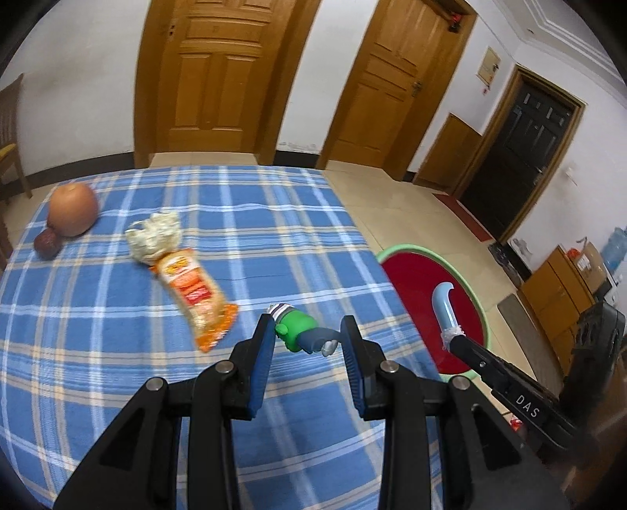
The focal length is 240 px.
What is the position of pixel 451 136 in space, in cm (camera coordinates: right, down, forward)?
(142.4, -124.6, 190.4)

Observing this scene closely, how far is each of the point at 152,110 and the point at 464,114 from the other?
107.12 inches

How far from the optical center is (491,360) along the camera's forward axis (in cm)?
13.2

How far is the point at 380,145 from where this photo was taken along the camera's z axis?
2.052 metres

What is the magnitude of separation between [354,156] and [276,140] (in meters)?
0.861

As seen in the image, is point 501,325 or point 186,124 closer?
point 501,325

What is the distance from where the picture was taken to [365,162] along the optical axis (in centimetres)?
214.6

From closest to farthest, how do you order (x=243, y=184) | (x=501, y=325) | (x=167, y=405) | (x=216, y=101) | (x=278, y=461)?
(x=167, y=405) → (x=278, y=461) → (x=243, y=184) → (x=501, y=325) → (x=216, y=101)

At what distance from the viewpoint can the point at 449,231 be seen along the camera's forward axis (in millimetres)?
1801

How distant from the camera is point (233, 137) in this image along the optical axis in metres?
1.536

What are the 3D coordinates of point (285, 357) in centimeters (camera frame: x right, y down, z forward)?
(-2.2, 8.5, 19.7)

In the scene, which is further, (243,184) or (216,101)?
(216,101)

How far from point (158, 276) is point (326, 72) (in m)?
1.583

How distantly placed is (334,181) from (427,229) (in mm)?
798

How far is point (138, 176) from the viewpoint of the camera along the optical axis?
30.5 cm

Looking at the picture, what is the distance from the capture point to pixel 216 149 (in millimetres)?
1549

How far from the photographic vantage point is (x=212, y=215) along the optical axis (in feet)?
0.950
